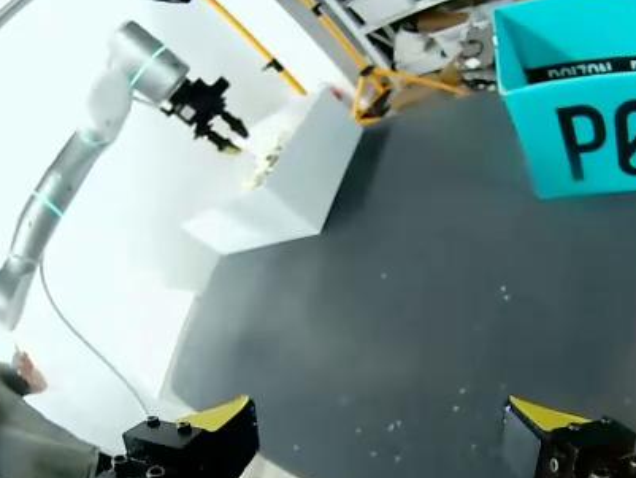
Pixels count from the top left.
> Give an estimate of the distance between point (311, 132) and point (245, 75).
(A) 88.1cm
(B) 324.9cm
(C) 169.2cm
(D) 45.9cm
C
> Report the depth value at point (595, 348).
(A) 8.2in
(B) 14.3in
A
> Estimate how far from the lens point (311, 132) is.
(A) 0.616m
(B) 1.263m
A
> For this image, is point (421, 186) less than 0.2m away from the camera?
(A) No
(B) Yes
A
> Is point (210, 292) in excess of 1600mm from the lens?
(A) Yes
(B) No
B
